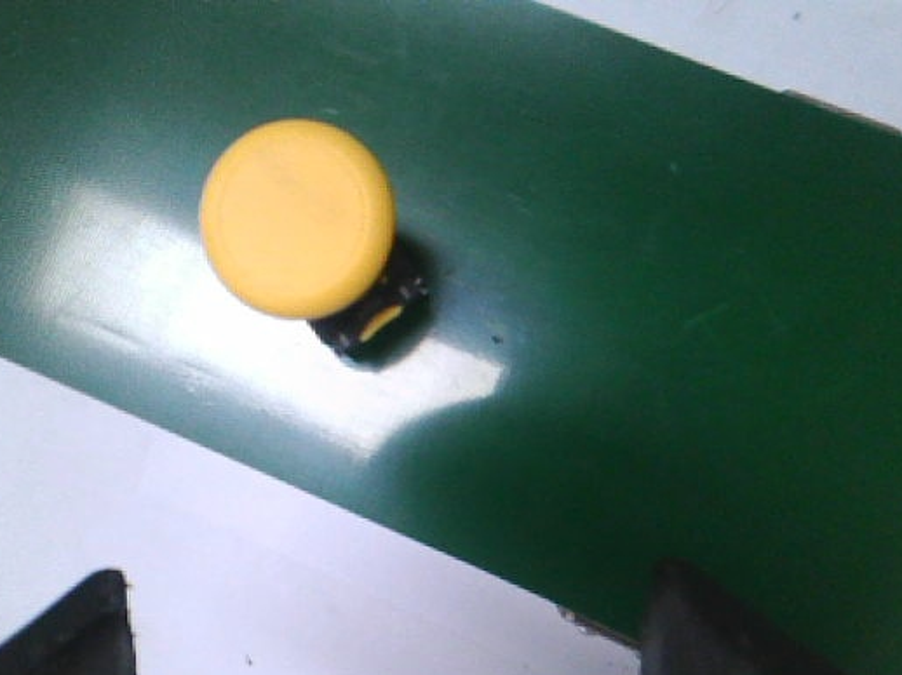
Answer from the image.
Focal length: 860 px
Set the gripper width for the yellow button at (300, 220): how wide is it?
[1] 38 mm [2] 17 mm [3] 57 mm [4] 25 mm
[1]

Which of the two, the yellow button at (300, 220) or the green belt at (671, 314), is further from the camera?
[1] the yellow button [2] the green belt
[2]

